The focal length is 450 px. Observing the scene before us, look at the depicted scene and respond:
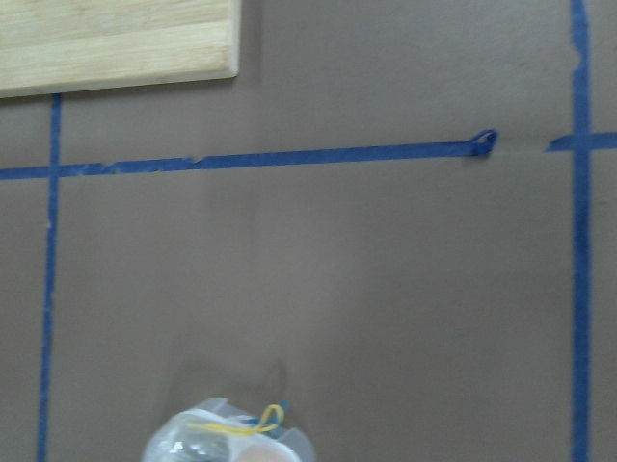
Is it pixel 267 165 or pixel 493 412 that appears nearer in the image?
pixel 493 412

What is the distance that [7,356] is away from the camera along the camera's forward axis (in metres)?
0.374

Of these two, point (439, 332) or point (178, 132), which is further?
point (178, 132)

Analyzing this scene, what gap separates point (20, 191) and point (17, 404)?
18.0 centimetres

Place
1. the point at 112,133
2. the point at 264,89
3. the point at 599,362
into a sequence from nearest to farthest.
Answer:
the point at 599,362 → the point at 264,89 → the point at 112,133

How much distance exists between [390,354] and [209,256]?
149 millimetres

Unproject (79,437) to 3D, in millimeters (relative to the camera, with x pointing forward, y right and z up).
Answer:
(355, -184, -167)

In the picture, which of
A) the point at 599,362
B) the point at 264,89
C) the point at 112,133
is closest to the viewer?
the point at 599,362

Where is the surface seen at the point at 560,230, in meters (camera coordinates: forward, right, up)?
(0.280, 0.157, -0.001)

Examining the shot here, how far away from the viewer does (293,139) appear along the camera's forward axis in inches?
12.73

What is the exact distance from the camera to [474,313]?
0.950 feet

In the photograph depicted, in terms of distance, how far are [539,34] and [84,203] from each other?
14.04 inches

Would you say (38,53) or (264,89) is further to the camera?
(38,53)

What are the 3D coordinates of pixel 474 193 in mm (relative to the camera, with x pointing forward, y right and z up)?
(293, 108, 23)

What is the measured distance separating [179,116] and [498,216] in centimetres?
24.3

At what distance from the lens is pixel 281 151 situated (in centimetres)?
32.5

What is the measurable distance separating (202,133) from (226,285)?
11.7cm

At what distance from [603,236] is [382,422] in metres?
0.184

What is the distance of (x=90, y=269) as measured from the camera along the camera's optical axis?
35.9 cm

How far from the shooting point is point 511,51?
0.291 m

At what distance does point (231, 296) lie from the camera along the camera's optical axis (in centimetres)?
33.0

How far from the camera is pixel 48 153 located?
1.225 feet

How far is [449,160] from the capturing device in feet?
0.975
